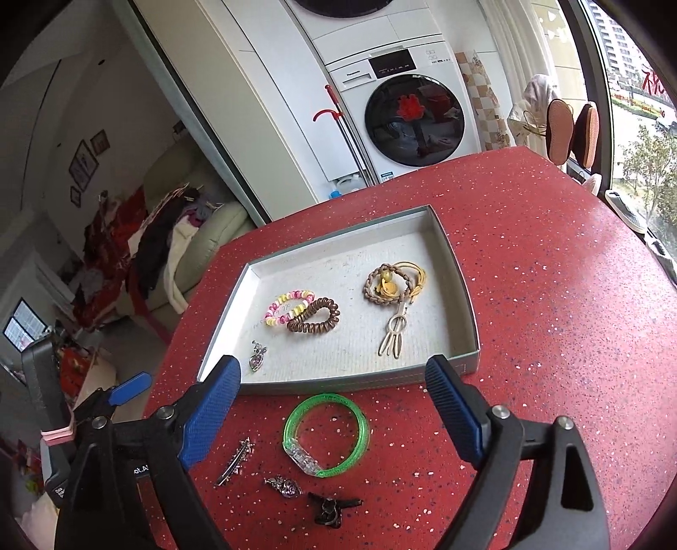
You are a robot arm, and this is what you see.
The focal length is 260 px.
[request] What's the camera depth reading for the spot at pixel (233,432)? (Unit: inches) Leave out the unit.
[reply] 9.3
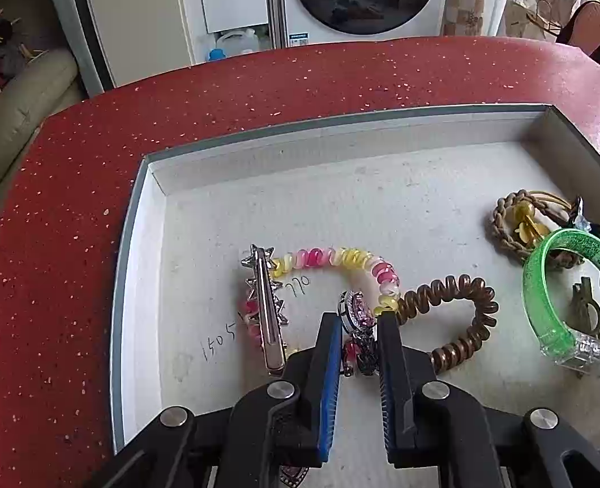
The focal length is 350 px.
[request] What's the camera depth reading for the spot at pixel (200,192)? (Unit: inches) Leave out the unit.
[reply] 8.5
